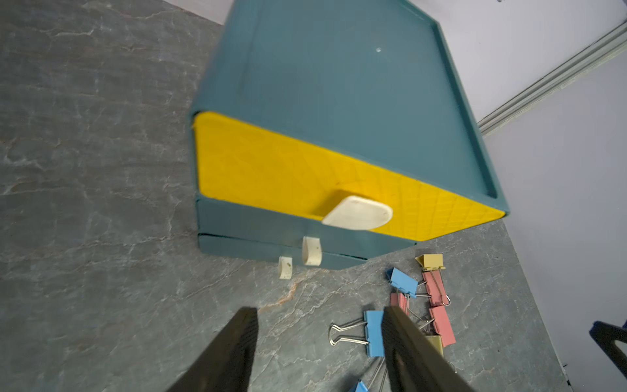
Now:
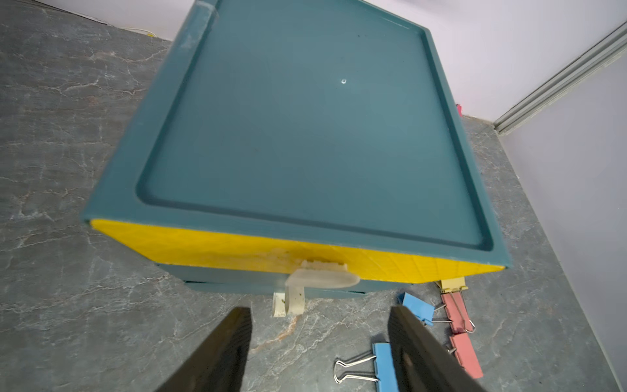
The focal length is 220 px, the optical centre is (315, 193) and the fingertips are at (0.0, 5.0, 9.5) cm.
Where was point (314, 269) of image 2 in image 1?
[361, 200]
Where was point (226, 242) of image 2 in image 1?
[294, 162]
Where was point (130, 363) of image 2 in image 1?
[132, 319]
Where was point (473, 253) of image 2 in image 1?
[484, 197]
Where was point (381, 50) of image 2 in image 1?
[404, 32]
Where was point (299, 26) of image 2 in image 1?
out of view
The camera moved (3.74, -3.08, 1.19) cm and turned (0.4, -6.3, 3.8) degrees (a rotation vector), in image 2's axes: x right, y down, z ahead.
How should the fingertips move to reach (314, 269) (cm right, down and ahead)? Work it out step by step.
Same point in image 1: (361, 200)
Lens distortion: small
Corrected for the turn = (361, 200) rotated by (-0.4, 6.3, -3.8) degrees = (387, 198)
Parallax in x = 387 - 314 = 73 px
Pixels from centre = 387 - 315 = 72 px
Depth = (focal length · move right - pixels from centre · move ahead) / parallax = (220 · 3.74 - 72 · 1.19) / 73 = (822.8 - 85.68) / 73 = 737.12 / 73 = 10.1 cm
Right of the camera ≈ -0.1 cm
Down from the camera ≈ 3.3 cm
Offset = (right, down, depth) - fingertips = (-0.1, 3.3, 10.1) - (0.0, 5.0, 9.5) = (-0.1, -1.7, 0.6) cm
Between the fingers? maybe
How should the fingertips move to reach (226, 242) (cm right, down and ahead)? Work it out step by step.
Same point in image 1: (294, 162)
Lens distortion: small
Corrected for the turn = (294, 162) rotated by (-0.4, 6.3, -3.8) degrees = (316, 164)
Parallax in x = 316 - 226 = 90 px
Pixels from centre = 316 - 315 = 1 px
Depth = (focal length · move right - pixels from centre · move ahead) / parallax = (220 · 3.74 - 1 · 1.19) / 90 = (822.8 - 1.19) / 90 = 821.61 / 90 = 9.1 cm
Right of the camera = (x - centre x) · depth / focal length = (226 - 315) · 9.1 / 220 = -3.7 cm
Down from the camera = (y - centre y) · depth / focal length = (242 - 193) · 9.1 / 220 = 2.0 cm
Offset = (right, down, depth) - fingertips = (-3.7, 2.0, 9.1) - (0.0, 5.0, 9.5) = (-3.7, -3.0, -0.4) cm
Between the fingers? no
